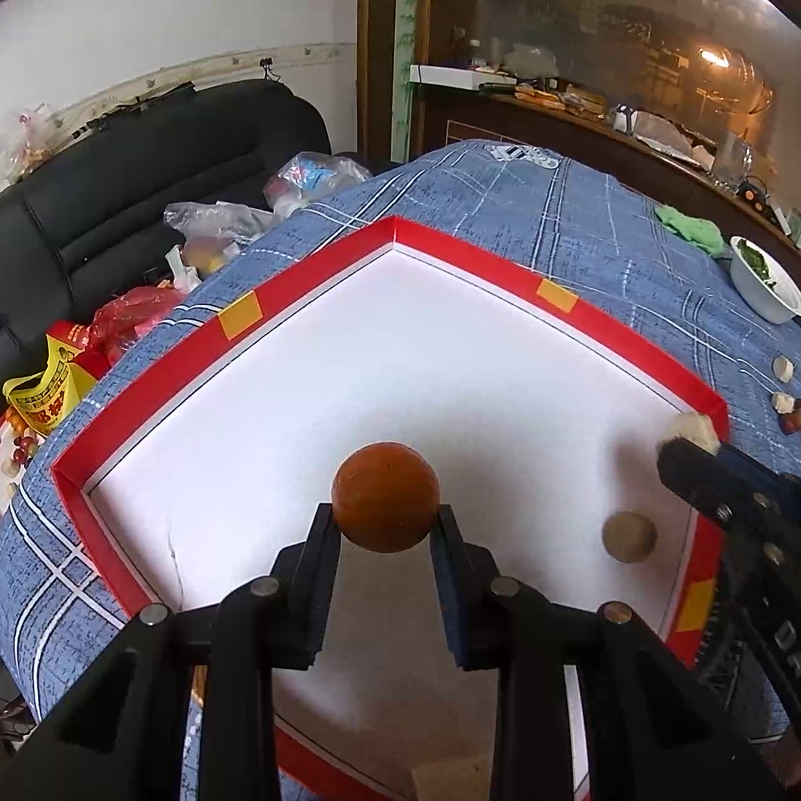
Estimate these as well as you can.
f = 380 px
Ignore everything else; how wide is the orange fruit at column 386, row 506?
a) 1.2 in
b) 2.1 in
a
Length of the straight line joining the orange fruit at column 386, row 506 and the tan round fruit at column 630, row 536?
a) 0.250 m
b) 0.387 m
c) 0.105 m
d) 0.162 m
c
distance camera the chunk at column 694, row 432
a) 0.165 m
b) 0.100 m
b
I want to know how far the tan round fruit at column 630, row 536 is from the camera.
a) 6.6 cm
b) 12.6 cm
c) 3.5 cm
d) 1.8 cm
b
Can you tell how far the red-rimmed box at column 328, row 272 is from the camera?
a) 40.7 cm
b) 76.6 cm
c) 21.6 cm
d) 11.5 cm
c
